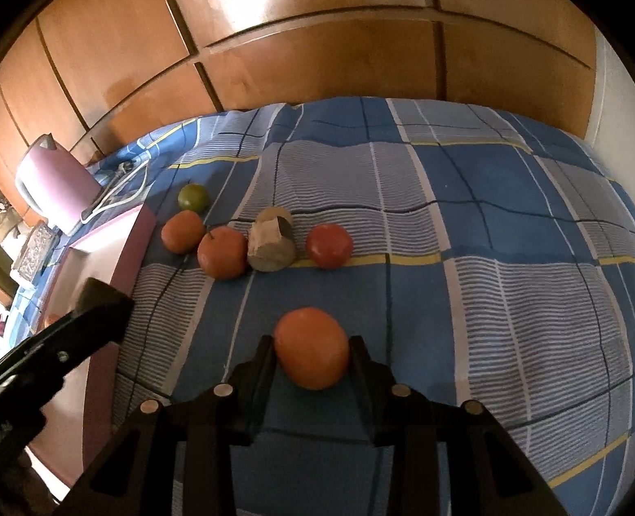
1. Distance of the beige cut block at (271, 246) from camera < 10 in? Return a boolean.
True
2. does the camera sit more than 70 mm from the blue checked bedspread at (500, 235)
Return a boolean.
True
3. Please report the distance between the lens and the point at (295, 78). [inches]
It's about 13.1 in away.
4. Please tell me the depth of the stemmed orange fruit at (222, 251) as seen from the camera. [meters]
It's about 0.159 m away.
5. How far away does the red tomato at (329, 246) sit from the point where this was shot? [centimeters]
Depth: 15.4 cm.
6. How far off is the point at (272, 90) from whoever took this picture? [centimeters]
It's about 35.3 cm away.
